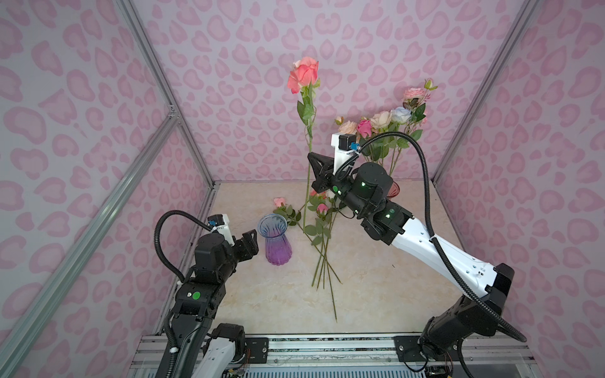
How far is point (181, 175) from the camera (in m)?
1.018
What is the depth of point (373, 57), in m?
0.839
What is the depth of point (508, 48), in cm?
77.2
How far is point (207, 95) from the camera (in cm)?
92.1
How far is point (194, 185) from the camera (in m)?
1.135
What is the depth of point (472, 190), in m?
1.007
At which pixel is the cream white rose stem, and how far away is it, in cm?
(380, 120), 79.9 cm
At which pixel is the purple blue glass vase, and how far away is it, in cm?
(272, 226), 85.0 cm
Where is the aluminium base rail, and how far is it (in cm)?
(366, 355), 74.1 cm
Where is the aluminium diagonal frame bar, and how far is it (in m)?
(138, 158), 0.758 m
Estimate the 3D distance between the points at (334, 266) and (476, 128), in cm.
81.0
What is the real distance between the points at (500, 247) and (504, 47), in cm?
68.3
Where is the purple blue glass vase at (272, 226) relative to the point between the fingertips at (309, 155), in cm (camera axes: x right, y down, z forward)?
-13.4, 21.2, 23.8
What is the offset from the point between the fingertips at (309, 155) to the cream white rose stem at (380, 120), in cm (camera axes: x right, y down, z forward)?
23.9, -15.3, 18.8
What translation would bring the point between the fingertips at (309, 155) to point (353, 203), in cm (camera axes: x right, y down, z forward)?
9.9, 12.5, -8.8
